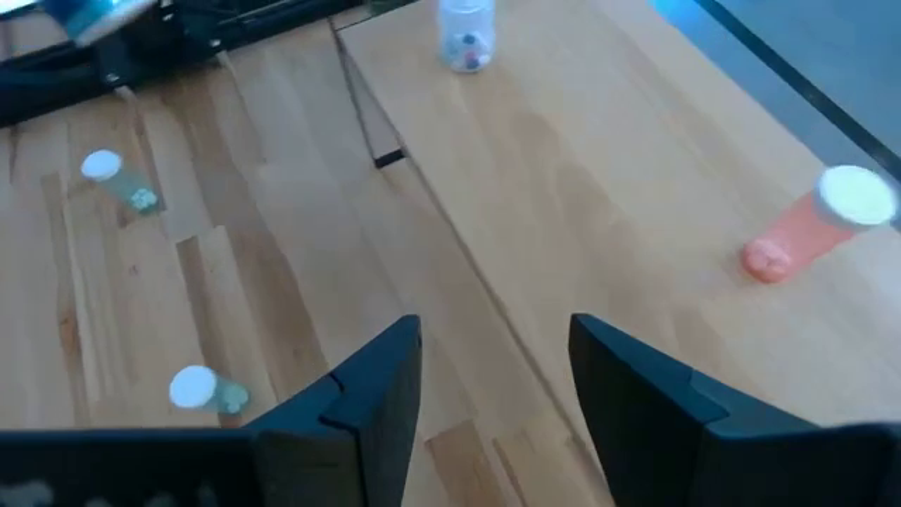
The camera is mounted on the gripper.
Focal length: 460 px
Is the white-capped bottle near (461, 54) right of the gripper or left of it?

left

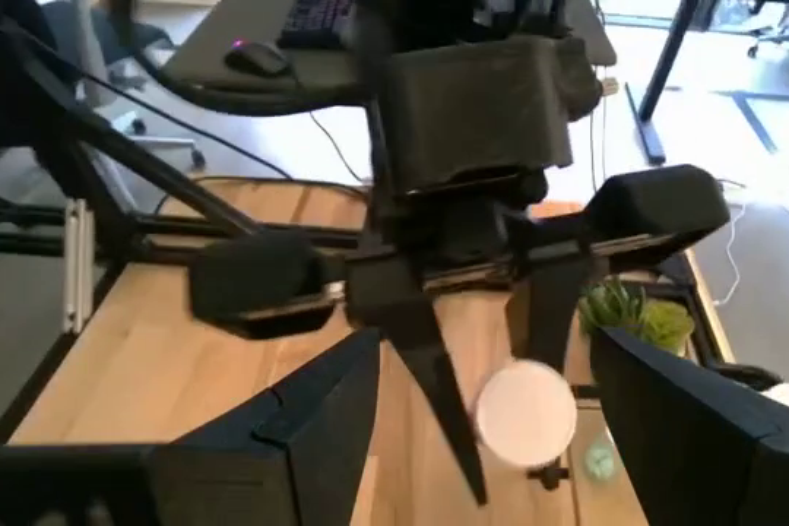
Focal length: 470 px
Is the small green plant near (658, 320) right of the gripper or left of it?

right

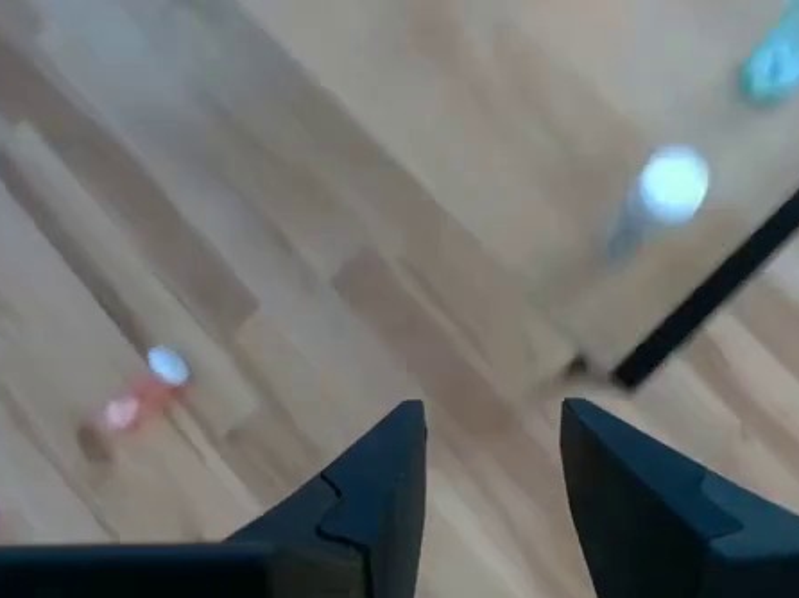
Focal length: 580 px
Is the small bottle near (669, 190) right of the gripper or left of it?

right

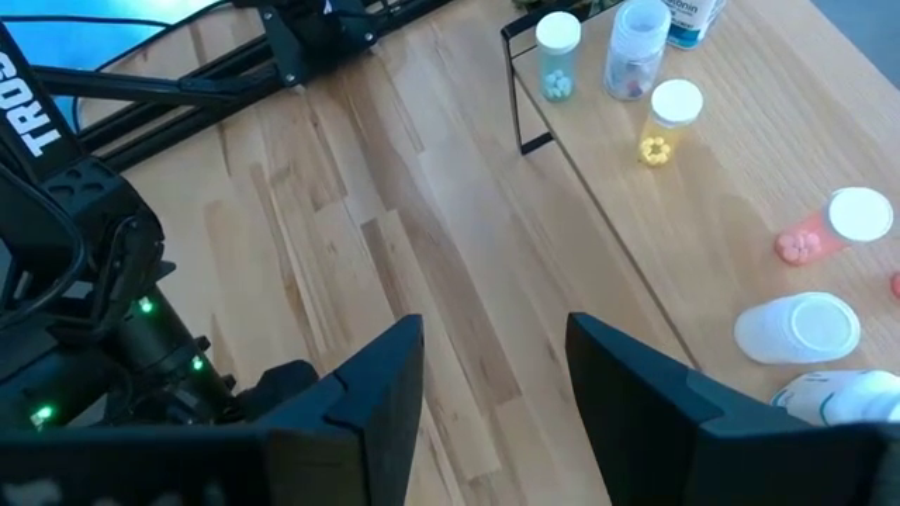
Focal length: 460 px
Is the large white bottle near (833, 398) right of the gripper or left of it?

right

